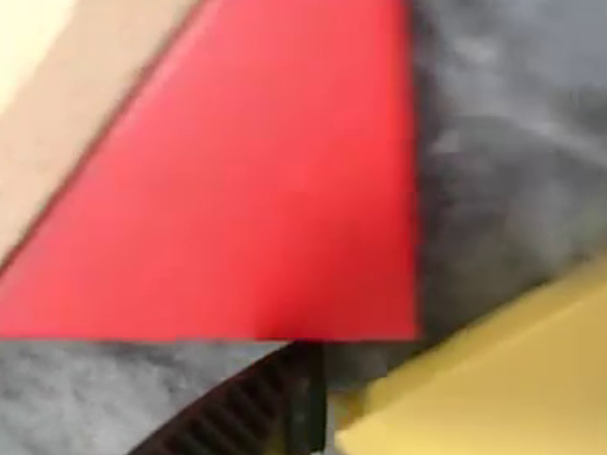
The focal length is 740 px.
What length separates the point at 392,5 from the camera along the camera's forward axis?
0.089m

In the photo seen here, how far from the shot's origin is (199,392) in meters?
0.126

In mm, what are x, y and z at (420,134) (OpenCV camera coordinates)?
(16, -12, 98)

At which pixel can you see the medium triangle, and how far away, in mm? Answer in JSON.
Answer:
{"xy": [561, 426], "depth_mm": 115}

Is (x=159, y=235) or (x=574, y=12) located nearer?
(x=574, y=12)

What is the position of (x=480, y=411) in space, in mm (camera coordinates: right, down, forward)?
(28, 29, 116)

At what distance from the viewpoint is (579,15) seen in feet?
0.285

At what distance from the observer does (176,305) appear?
0.375 ft

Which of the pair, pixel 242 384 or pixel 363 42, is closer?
pixel 363 42

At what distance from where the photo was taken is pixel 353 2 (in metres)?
0.089

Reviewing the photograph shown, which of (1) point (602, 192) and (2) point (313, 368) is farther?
(2) point (313, 368)

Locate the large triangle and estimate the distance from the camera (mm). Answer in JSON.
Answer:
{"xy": [247, 179], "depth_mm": 103}

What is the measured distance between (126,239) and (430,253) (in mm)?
44

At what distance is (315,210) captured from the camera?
0.104m

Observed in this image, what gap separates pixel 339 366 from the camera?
0.128 meters

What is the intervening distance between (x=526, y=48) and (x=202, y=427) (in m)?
0.067

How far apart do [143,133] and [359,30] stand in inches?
1.26

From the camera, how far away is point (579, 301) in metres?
0.103
